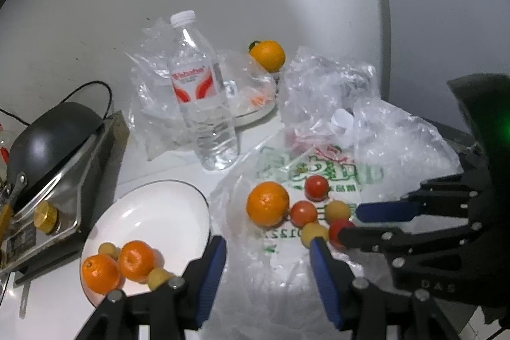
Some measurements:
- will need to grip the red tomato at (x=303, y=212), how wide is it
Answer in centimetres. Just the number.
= 2.6
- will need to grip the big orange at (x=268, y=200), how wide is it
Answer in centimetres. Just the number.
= 4.0
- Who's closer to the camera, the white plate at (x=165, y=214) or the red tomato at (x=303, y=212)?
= red tomato
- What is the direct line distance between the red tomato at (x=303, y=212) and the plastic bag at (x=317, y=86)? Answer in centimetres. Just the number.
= 17.7
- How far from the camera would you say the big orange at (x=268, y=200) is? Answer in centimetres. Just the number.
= 19.8
